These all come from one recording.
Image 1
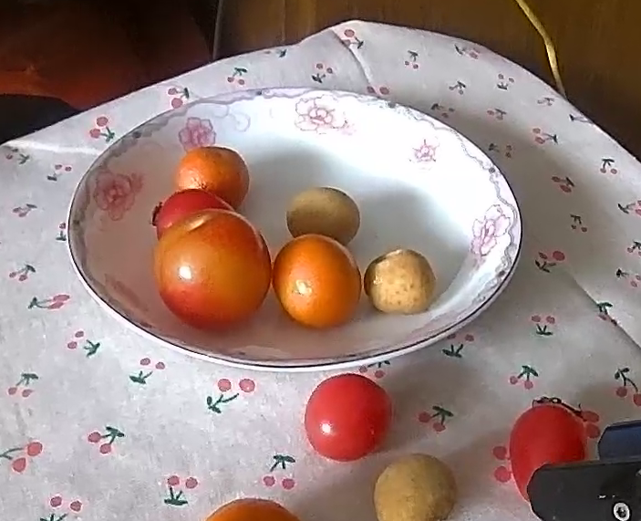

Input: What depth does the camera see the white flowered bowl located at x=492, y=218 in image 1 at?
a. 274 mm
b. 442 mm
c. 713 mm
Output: a
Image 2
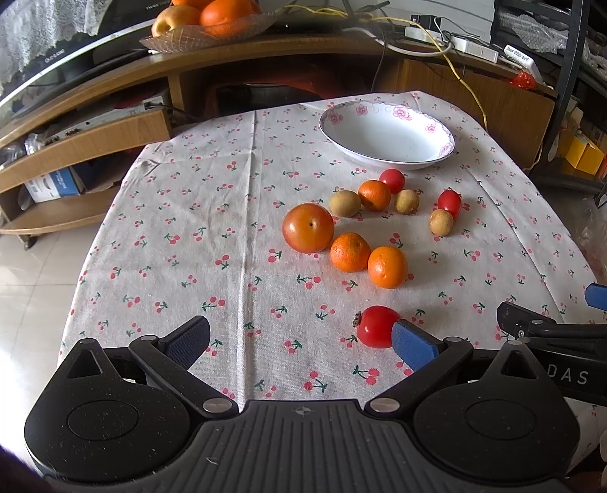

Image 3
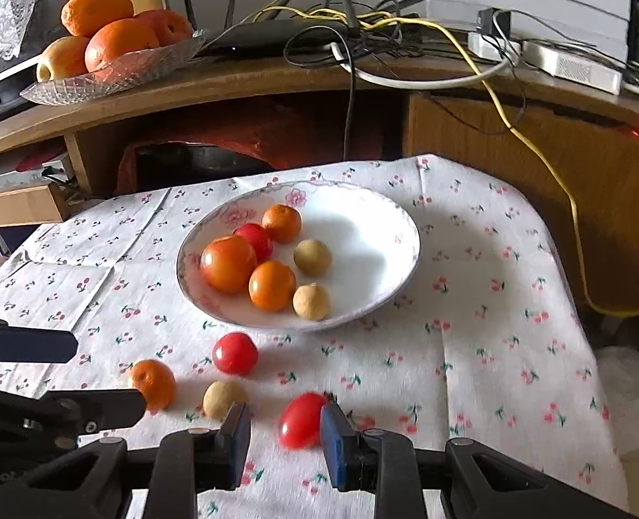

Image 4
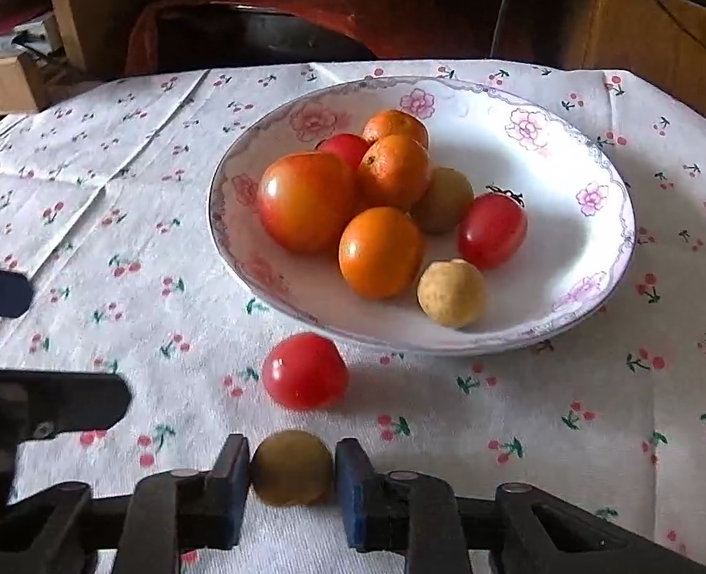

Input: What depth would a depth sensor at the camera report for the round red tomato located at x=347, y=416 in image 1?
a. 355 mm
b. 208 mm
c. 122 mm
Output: b
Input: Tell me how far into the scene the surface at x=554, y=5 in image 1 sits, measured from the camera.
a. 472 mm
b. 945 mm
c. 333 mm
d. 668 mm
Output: a
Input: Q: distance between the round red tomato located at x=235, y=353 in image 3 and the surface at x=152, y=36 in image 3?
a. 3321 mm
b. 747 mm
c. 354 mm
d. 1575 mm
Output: c
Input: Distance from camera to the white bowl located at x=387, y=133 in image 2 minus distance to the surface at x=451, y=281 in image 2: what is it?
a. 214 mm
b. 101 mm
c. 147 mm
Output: c
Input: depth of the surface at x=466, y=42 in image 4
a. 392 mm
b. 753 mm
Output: a
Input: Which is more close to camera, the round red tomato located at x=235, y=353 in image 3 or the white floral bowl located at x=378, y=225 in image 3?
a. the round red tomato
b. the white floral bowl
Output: a
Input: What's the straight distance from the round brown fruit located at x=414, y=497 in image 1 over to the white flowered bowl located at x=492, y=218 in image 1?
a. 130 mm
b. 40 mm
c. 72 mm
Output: a
